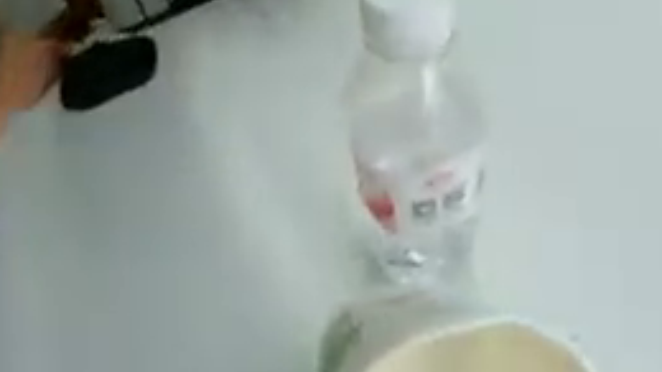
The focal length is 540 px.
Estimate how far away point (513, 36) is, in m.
0.401
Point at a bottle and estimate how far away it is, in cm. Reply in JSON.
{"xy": [413, 110], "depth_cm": 19.0}
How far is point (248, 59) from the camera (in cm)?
44.0
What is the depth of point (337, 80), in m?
0.405
